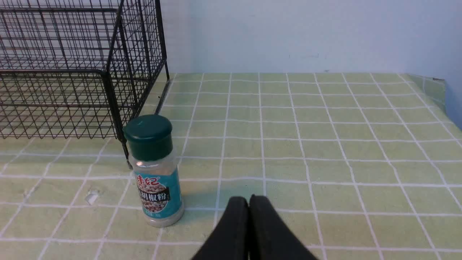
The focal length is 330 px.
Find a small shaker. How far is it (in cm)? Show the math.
Pixel: (155, 169)
Endpoints: (134, 175), (177, 166)
Size in the image = √((177 - 134)² + (175 - 166)²) = 44 px
True size ≈ 3.5 cm
Distance = focal length × true size / size in the image = 330 × 3.5 / 44 = 26.2 cm
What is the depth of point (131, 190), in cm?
34.1
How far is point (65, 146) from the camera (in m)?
0.40
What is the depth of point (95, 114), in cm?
42.6
